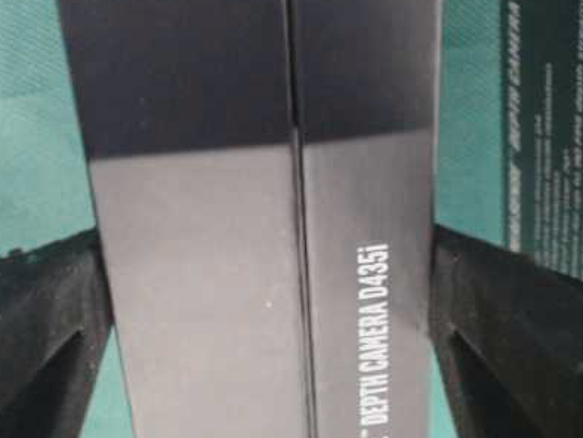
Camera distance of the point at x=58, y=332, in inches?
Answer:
5 inches
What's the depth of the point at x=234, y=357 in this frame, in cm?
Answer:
15 centimetres
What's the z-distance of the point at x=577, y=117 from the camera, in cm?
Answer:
17 centimetres
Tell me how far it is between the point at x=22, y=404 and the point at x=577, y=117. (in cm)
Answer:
11 centimetres
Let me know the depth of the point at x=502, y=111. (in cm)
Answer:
22 centimetres
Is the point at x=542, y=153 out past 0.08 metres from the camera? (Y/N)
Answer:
Y
